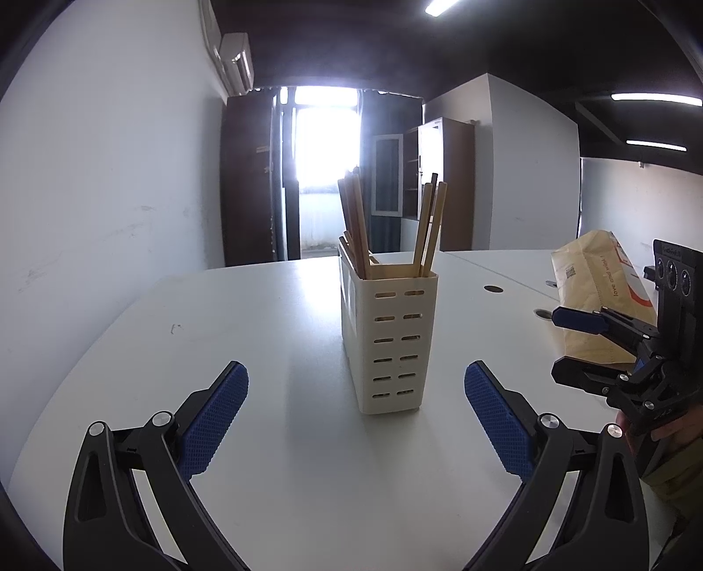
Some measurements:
estimated depth of pixel (271, 390): 0.33m.
the cream slotted plastic utensil holder at (389, 338) / pixel (344, 113) distance: 3.36m.
distance camera to pixel (146, 377): 0.31m.
